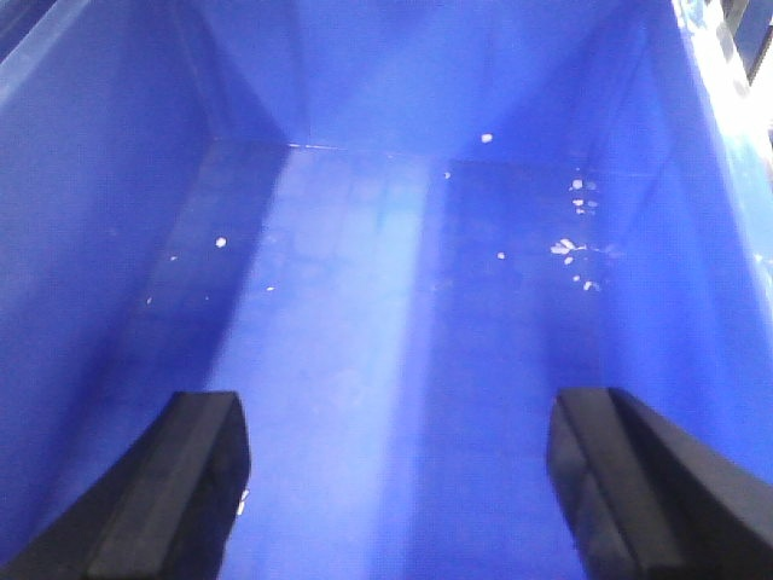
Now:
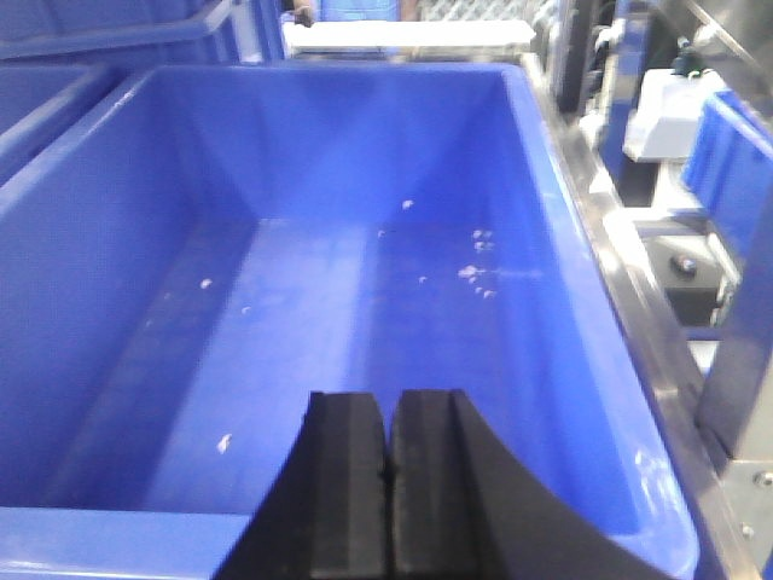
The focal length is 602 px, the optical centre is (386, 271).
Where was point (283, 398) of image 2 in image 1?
[317, 434]
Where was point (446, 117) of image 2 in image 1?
[560, 26]
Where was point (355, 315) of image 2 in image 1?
[412, 308]
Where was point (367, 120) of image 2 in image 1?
[445, 23]
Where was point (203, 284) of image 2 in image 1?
[218, 243]
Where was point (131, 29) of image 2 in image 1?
out of view
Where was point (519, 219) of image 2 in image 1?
[675, 234]
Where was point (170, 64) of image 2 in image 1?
out of view
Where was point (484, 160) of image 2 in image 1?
[605, 89]
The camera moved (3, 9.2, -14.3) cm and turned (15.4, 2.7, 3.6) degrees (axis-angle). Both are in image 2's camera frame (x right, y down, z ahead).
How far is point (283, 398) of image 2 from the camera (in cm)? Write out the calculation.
Match in image 1: (317, 434)
Lens distortion: small
With the camera's turn undone = (317, 434) rotated by (-15.4, -2.7, -3.6) degrees = (295, 634)
Disparity in y = 634 − 398 = 236 px
Pixels from centre = 634 − 271 = 363 px
Depth = (focal length × move down − pixels from centre × move ahead) ÷ disparity = (602 × 9.2 − 363 × (-14.3)) ÷ 236 = (5538.4 − (-5190.9)) ÷ 236 = 10729.3 ÷ 236 = 45.5 cm
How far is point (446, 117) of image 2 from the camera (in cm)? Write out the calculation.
Match in image 1: (560, 26)
Lens distortion: small
With the camera's turn undone = (560, 26) rotated by (-15.4, -2.7, -3.6) degrees = (509, 193)
Disparity in y = 193 − 117 = 76 px
Pixels from centre = 193 − 271 = -78 px
Depth = (focal length × move down − pixels from centre × move ahead) ÷ disparity = (602 × 9.2 − (-78) × (-14.3)) ÷ 76 = (5538.4 − 1115.4) ÷ 76 = 4423 ÷ 76 = 58.2 cm
